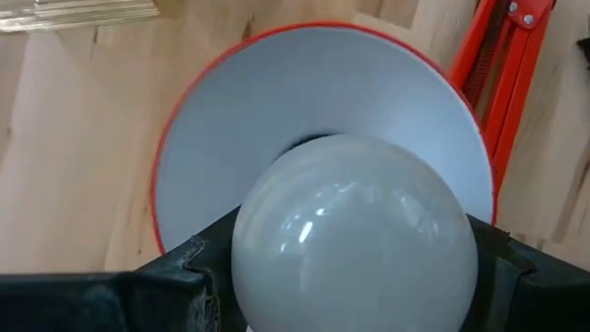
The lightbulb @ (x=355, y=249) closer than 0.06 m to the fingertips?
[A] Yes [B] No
A

